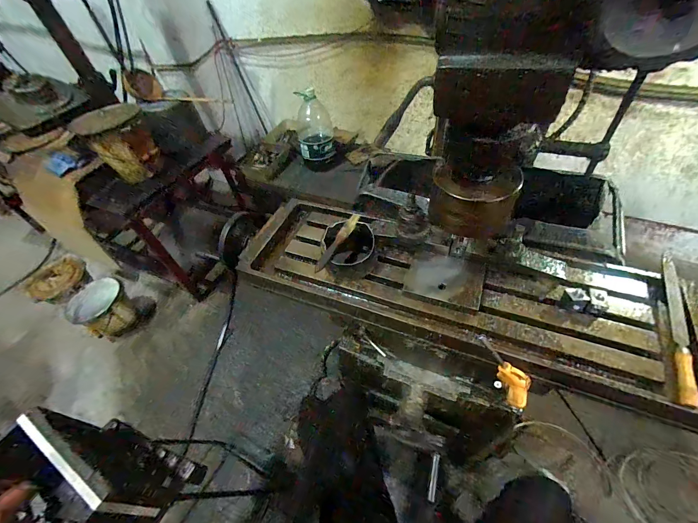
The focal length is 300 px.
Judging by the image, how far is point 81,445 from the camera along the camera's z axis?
0.603 metres

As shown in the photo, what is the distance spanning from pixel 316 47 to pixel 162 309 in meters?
1.639

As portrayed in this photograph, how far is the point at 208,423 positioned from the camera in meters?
1.204

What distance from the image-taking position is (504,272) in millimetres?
534

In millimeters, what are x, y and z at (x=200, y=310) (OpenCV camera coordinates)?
(-767, 255, 1574)

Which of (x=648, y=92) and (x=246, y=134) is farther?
(x=246, y=134)

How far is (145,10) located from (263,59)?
2.000 ft

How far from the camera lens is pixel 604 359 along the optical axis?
0.443m

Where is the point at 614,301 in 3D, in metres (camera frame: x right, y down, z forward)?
(0.422, 0.064, 0.484)

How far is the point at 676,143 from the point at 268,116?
211.7 centimetres

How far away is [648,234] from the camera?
1516 mm

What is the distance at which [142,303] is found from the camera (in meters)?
1.534

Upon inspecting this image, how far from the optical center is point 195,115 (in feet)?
4.813

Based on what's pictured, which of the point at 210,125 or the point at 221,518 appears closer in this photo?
the point at 221,518

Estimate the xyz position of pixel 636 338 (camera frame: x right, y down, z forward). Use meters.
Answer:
(0.433, 0.117, 0.459)

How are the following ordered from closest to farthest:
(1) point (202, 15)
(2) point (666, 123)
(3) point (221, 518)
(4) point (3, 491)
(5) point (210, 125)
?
(4) point (3, 491) < (3) point (221, 518) < (2) point (666, 123) < (1) point (202, 15) < (5) point (210, 125)

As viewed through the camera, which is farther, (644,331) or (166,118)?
(166,118)

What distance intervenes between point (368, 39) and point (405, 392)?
5.457 feet

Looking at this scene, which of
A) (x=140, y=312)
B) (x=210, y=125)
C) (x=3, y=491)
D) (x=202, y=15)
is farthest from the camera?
(x=210, y=125)

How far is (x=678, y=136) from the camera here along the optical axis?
122.0 centimetres

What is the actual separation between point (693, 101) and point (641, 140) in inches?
6.97

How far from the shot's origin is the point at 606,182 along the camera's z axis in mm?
646

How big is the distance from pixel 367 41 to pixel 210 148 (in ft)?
3.192
